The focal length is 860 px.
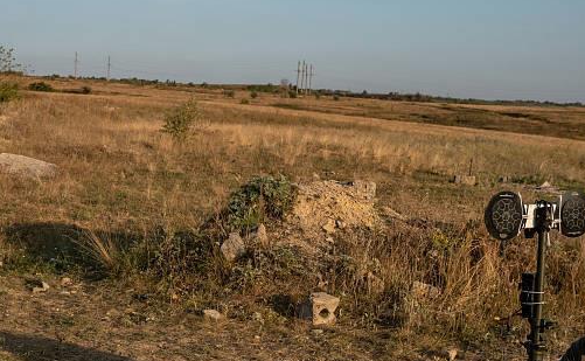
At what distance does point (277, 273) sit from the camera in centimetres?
837

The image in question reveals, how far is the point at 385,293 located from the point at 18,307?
3389mm

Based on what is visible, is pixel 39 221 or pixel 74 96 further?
pixel 74 96

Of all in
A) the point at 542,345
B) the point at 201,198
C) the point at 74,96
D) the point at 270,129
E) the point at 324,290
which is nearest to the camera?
the point at 542,345

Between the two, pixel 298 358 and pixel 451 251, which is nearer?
pixel 298 358

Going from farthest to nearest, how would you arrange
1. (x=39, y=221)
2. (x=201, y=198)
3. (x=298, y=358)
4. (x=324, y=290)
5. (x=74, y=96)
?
(x=74, y=96) → (x=201, y=198) → (x=39, y=221) → (x=324, y=290) → (x=298, y=358)

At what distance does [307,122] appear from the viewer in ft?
161

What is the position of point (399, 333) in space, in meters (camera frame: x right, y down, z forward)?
(0.90, 1.29, 7.26)

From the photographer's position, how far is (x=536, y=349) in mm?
3347

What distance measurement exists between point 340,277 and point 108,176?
864cm

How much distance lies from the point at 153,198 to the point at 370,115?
2332 inches

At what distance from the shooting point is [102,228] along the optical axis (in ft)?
35.3

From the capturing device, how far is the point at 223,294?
8.11 meters

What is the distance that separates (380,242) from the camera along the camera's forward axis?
9.00 metres

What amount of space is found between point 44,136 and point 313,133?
10.4 m

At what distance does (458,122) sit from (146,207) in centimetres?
6183

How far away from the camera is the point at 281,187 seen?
9.48 m

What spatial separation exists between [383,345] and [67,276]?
356 centimetres

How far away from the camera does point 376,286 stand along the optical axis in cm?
807

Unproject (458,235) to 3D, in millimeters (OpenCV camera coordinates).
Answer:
(1703, 574, 9026)

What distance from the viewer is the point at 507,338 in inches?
289

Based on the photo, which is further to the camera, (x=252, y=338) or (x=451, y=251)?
(x=451, y=251)

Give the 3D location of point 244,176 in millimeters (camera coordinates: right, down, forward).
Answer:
(-959, -65, 17138)
